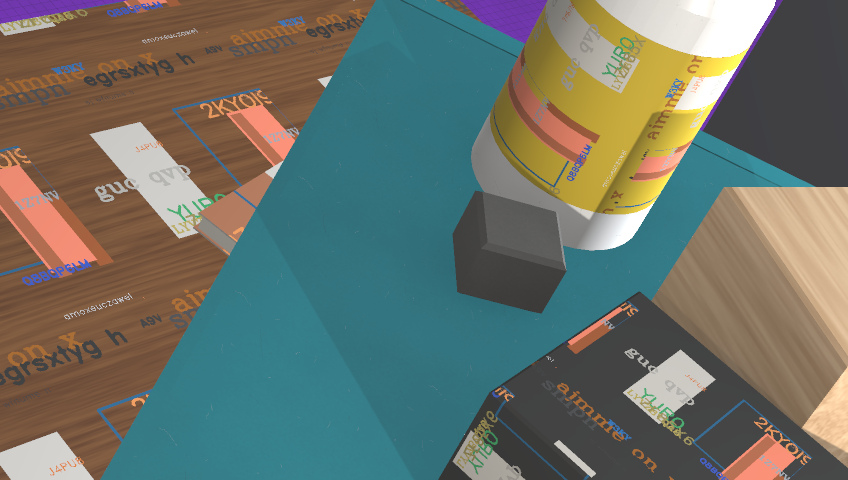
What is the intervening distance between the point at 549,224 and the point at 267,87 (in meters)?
0.609

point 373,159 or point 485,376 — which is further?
point 373,159

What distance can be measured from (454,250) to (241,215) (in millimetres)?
484

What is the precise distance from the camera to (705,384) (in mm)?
475

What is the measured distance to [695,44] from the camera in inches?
20.42

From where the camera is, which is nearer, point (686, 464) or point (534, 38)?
point (686, 464)

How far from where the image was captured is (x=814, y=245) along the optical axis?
49.7 cm

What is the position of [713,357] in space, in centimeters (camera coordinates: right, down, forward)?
(7.3, 3.0, 48.5)

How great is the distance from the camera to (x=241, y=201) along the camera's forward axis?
40.23 inches

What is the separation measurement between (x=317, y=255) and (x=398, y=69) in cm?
10.1

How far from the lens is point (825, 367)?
0.472 meters

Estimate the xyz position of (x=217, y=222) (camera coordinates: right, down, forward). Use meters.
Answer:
(-0.108, -0.009, 1.002)

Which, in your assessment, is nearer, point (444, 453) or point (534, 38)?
point (444, 453)

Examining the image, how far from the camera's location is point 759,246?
492mm

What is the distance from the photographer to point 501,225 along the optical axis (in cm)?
52.7

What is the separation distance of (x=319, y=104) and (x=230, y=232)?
0.437 metres

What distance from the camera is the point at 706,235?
51.0 cm
